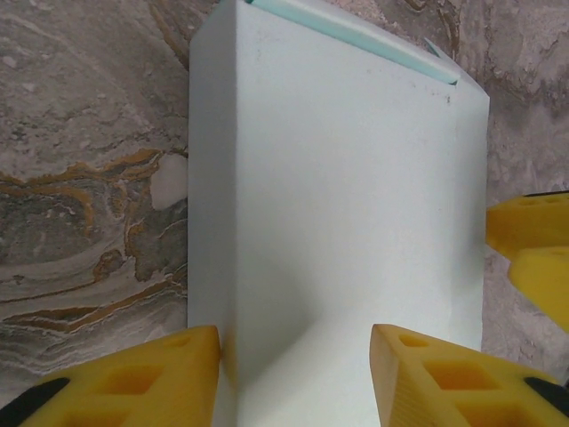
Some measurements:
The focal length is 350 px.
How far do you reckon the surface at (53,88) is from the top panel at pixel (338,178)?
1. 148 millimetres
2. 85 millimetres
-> 2
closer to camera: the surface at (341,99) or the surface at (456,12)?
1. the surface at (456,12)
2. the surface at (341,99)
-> 2
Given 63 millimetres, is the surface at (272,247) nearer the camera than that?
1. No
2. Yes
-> 1
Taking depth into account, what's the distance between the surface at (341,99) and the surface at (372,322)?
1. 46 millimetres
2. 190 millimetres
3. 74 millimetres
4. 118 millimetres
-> 3
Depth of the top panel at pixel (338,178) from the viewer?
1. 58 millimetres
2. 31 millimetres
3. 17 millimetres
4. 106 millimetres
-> 4
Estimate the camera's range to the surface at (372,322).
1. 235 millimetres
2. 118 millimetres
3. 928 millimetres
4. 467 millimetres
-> 2
